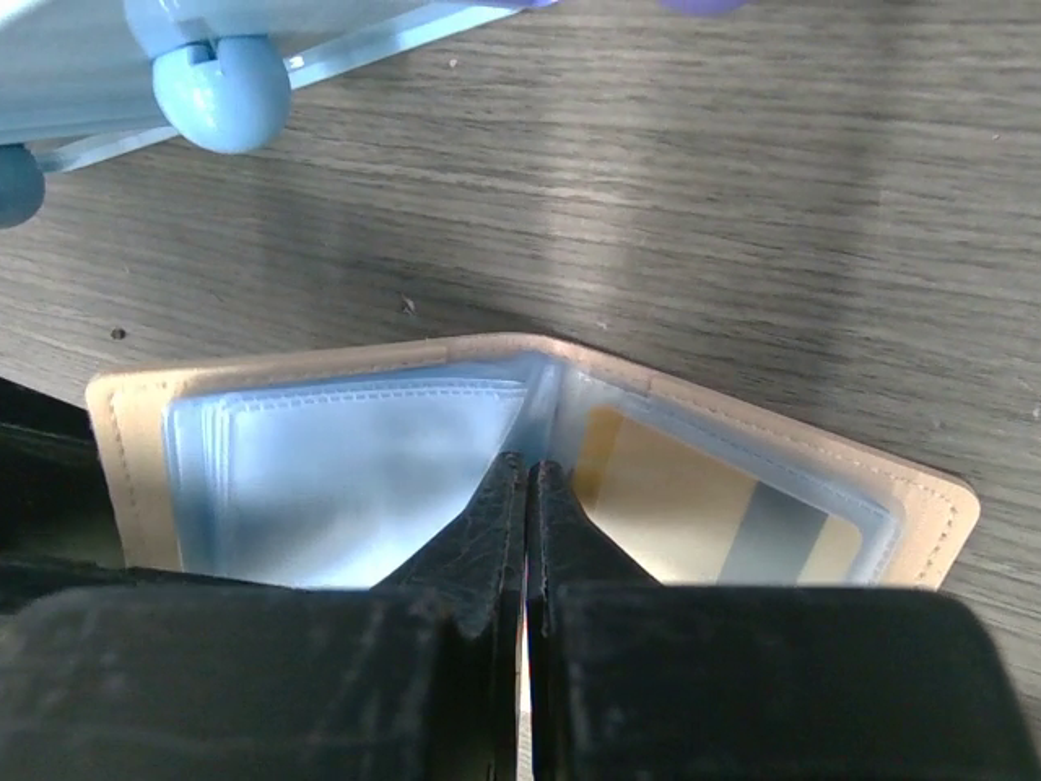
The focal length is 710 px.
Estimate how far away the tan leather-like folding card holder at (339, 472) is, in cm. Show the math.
Actual size ≈ 13.7 cm
Opposite edges: (101, 461), (910, 461)
Size in the image = 910 - 101 = 809 px
Distance from the camera = focal length * actual size / size in the image = 710 * 13.7 / 809 = 12.0 cm
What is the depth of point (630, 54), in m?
0.113
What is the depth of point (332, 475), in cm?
13.2
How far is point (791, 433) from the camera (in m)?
0.124
